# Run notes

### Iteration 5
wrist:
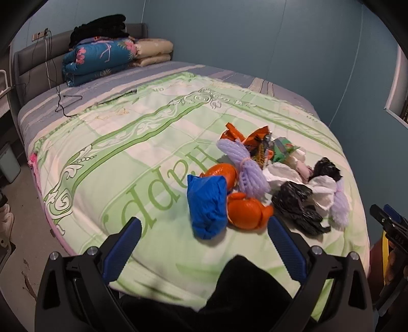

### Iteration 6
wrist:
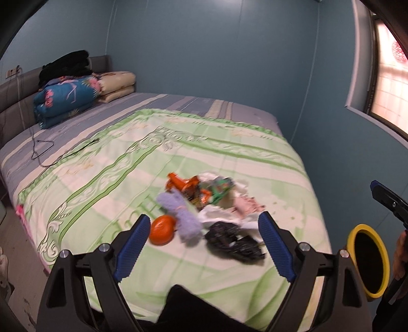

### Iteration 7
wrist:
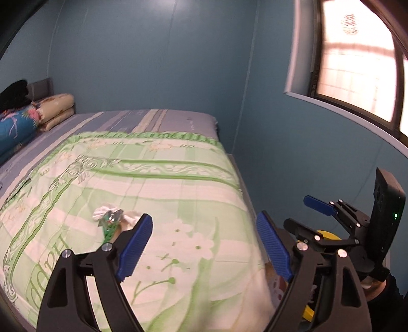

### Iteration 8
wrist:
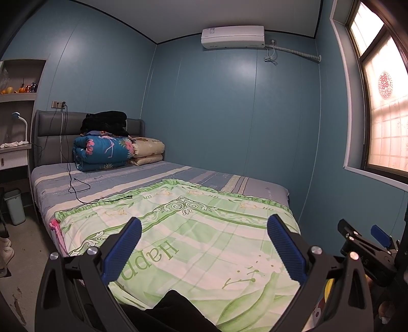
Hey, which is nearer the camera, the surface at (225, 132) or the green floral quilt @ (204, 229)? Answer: The green floral quilt @ (204, 229).
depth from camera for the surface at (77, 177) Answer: Approx. 1038 millimeters.
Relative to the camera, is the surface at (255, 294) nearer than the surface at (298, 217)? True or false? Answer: True.
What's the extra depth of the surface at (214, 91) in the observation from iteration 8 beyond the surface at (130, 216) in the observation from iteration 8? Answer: Approx. 1273 millimeters.
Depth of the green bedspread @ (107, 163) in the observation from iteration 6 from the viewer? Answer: Approx. 465 millimeters.
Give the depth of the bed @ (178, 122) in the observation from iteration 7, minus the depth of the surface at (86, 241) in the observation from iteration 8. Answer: 766 millimeters.
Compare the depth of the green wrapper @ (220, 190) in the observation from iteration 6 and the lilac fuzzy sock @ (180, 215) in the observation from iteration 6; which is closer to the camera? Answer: The lilac fuzzy sock.
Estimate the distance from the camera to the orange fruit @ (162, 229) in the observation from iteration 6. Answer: Approx. 276 millimeters.
